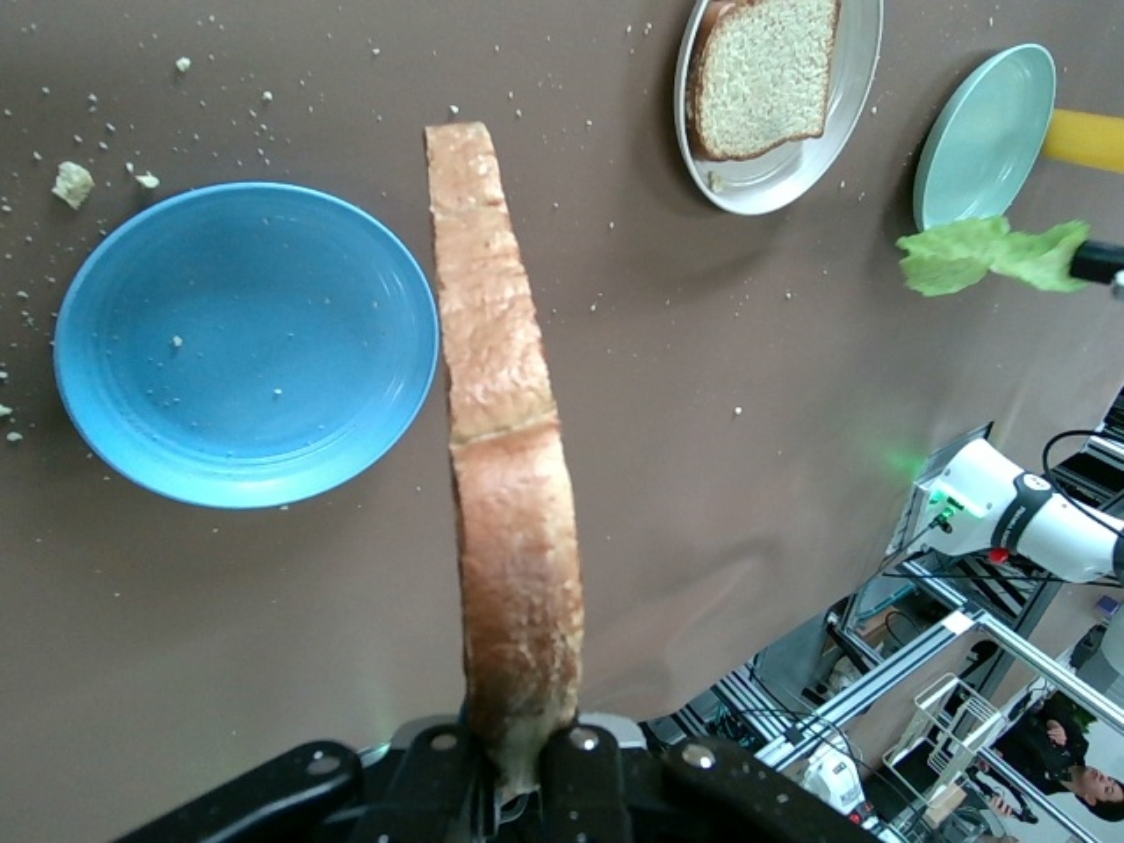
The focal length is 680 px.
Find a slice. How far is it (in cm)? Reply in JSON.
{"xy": [517, 534], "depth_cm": 9.7}
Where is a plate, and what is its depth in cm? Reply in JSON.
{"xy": [248, 332], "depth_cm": 38.4}
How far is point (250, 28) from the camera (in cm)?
31.9
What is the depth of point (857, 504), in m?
0.99
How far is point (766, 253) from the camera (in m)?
0.60
